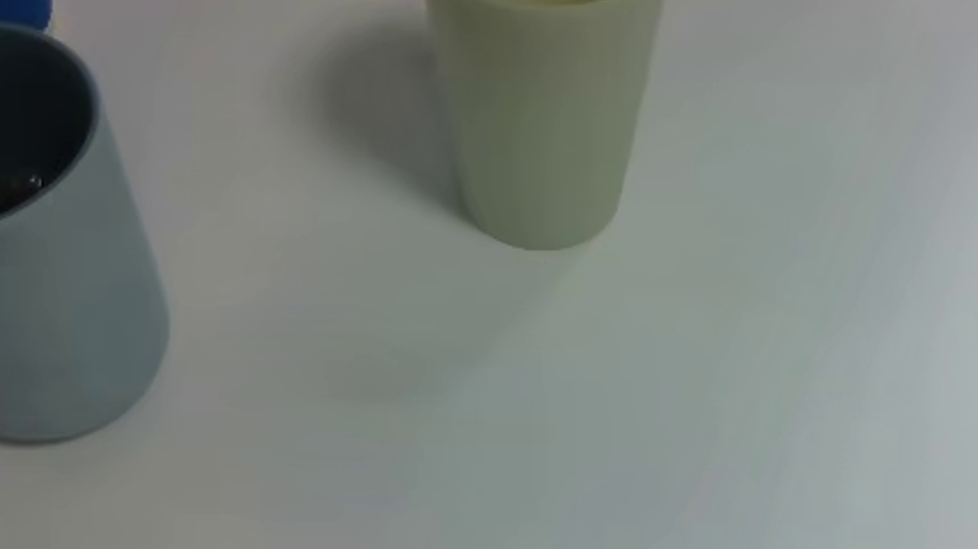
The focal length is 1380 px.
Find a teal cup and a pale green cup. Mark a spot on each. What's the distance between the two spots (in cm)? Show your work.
Teal cup: at (28, 240), depth ~ 31.9 cm
Pale green cup: at (547, 31), depth ~ 35.4 cm
Difference in the image plane ~ 12.9 cm
Depth difference = 35.4 - 31.9 = 3.5 cm
Straight-line distance = sqrt(difference in the image plane**2 + depth difference**2) = sqrt(12.9**2 + 3.5**2) = 13.4 cm
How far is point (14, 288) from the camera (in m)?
0.33
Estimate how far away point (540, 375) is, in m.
0.41
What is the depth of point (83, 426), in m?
0.39
